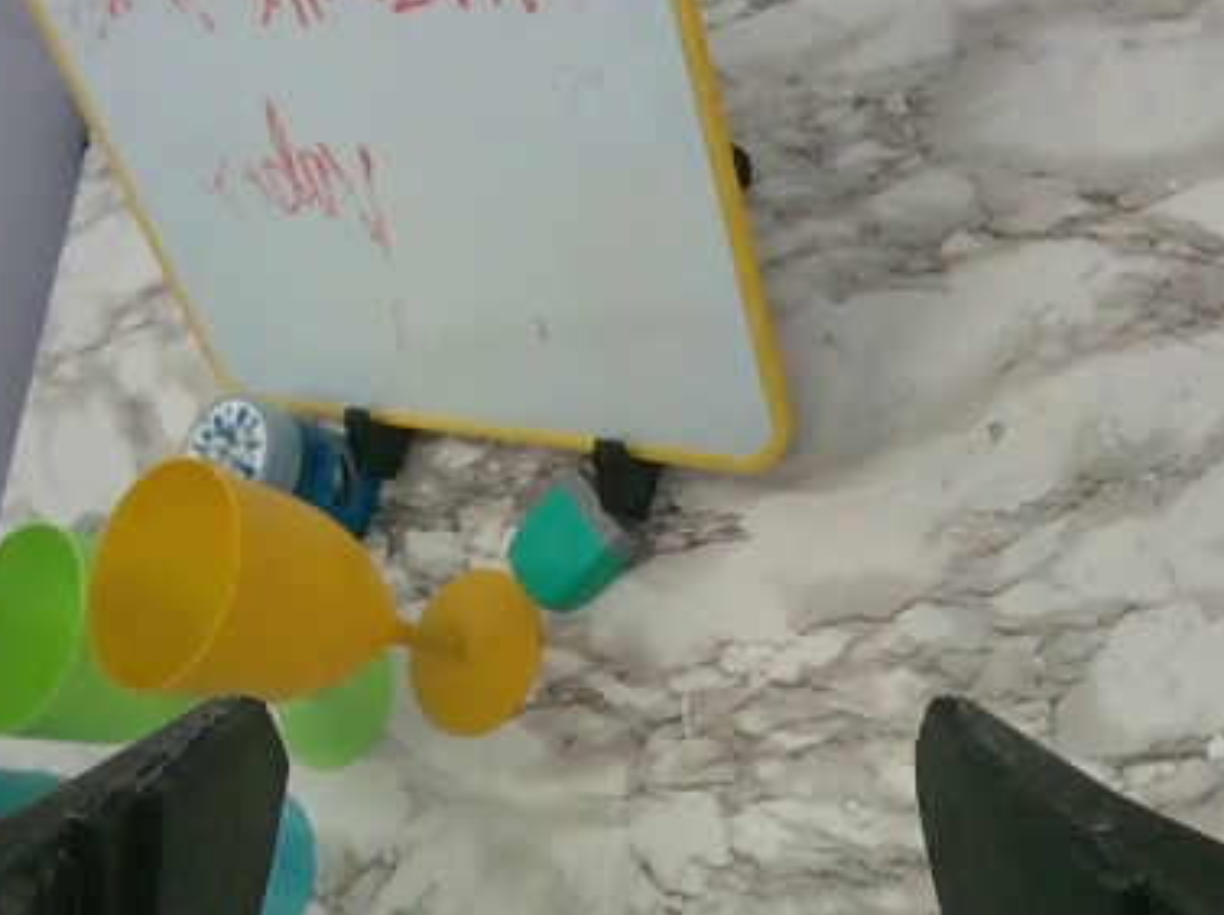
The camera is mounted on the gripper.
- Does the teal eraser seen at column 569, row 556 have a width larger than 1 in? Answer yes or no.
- Yes.
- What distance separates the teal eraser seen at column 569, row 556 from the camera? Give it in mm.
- I'd say 524 mm.
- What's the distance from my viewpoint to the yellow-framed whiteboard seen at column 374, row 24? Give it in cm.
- The yellow-framed whiteboard seen at column 374, row 24 sits about 45.0 cm away.
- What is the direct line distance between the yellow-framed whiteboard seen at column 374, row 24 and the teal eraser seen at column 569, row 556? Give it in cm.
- Around 21.3 cm, point to point.
